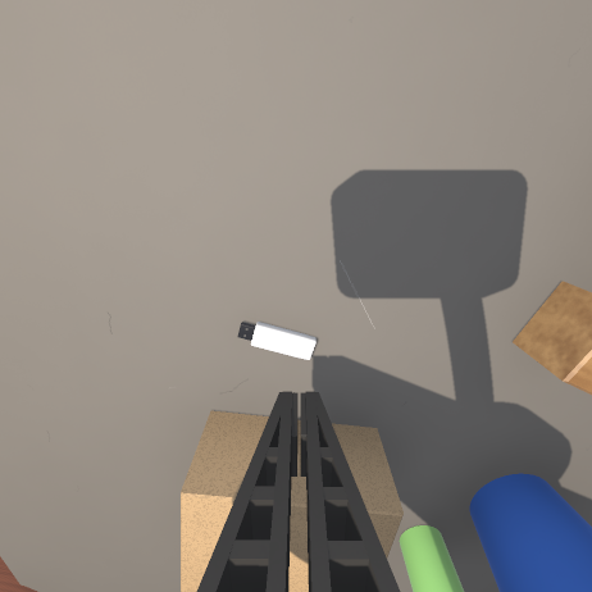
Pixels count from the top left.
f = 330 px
The cylinder: how do the jaws need to move on all three axes to get there? Reply in plain English. Answer: Your fingertips get to the cylinder if you move the hand 76 millimeters to the right, 130 millimeters down and 18 millimeters forward.
which way to nudge the arm for the spot at <435, 350>, left or right
Reply in plain English. Answer: To grasp the spot at <435, 350>, the jaws have to slide right.
how far to the cup near <554, 555> from gripper tips in each direction
Reply in plain English. Answer: In the tool frame, the cup near <554, 555> is offset from the fingertips by 118 millimeters to the right, 83 millimeters down and 0 millimeters back.
Tell me whether the jaws would still fall short of the plug once pushed 90 millimeters along their axis. Answer: No.
